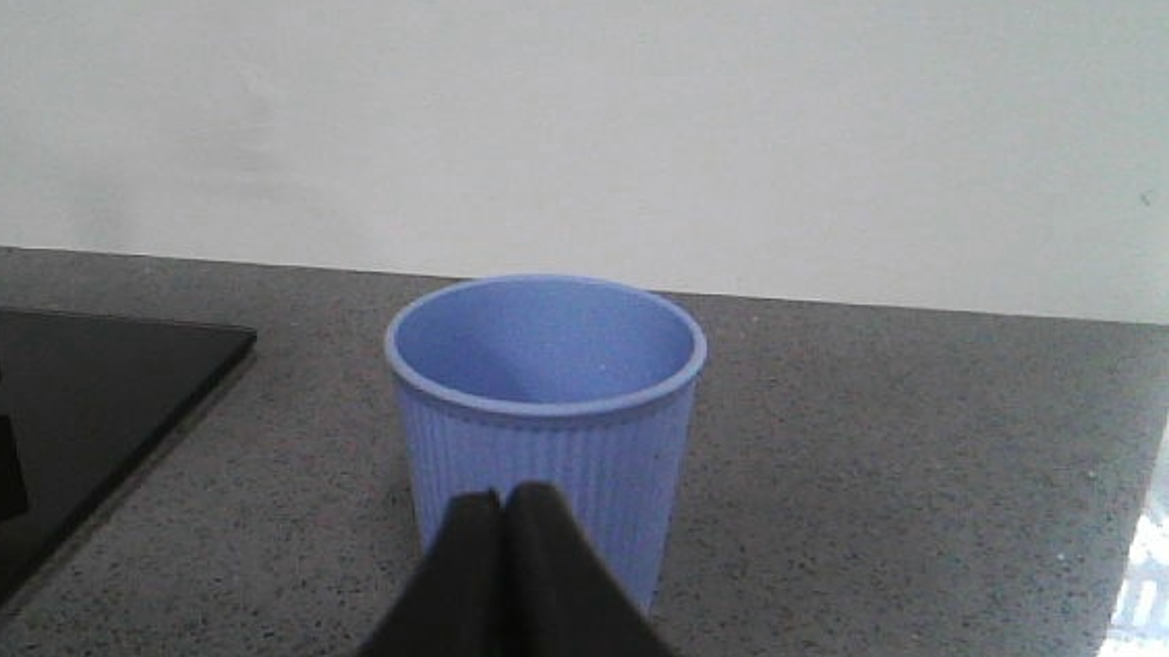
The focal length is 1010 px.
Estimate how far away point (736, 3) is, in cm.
51.3
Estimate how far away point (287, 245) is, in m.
0.60
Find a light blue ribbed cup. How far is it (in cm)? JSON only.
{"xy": [554, 380], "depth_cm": 29.9}
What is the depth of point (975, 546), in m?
0.35
